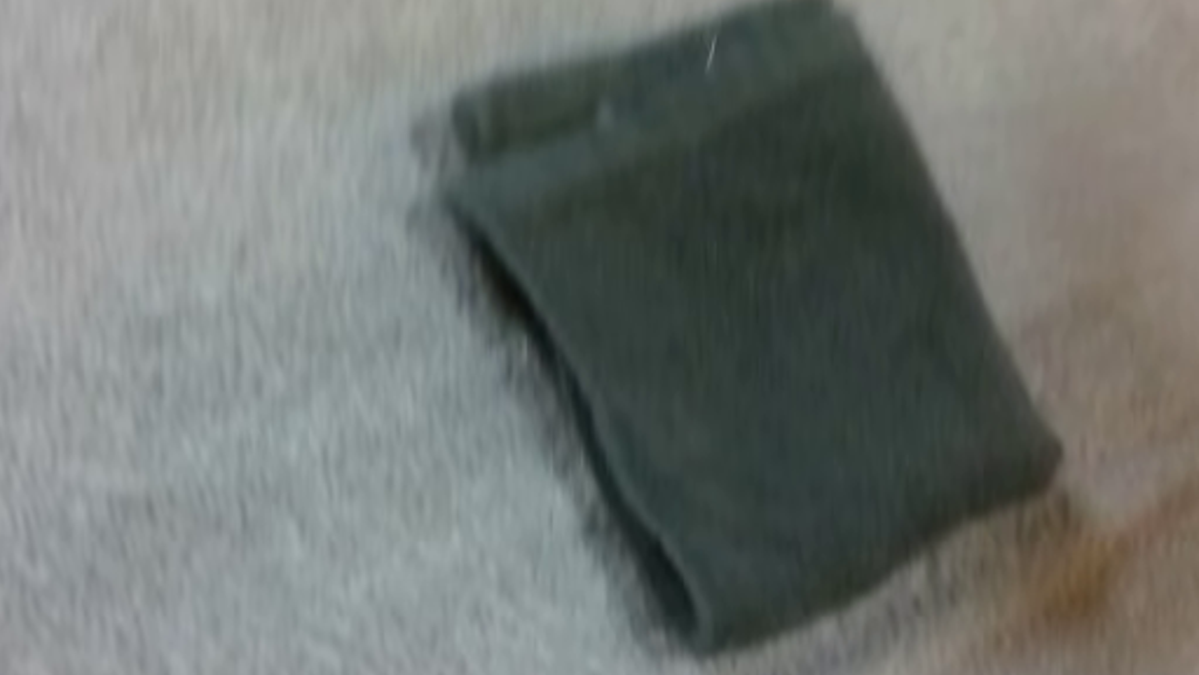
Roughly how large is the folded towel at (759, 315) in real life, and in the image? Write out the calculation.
True size ~ 15.0 cm
Endpoints: (617, 51), (895, 567)
Apparent size = sqrt((895 - 617)**2 + (567 - 51)**2) = 586 px
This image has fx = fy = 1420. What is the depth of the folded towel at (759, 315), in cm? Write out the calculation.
Distance from the camera = focal length * true size / apparent size = 1420 * 15.0 / 586 = 36.3 cm
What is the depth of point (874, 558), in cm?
36.1
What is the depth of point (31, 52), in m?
0.283
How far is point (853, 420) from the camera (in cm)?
37.2
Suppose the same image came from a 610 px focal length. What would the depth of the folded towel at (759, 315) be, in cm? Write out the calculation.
Distance from the camera = focal length * true size / apparent size = 610 * 15.0 / 586 = 15.6 cm
